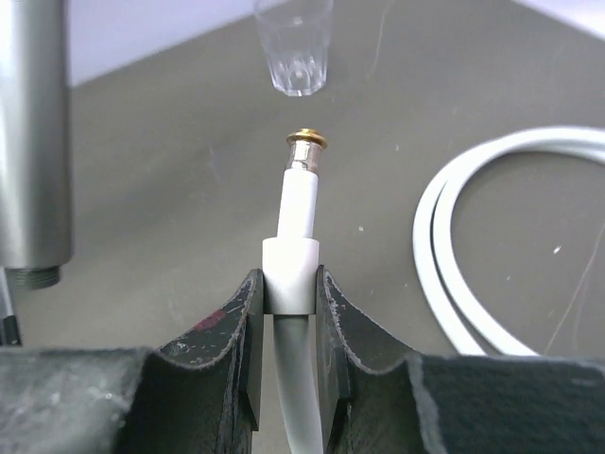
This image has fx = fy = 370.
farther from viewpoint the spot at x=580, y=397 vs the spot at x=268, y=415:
The spot at x=268, y=415
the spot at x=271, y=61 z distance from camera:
418 mm
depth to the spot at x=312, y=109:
422 mm
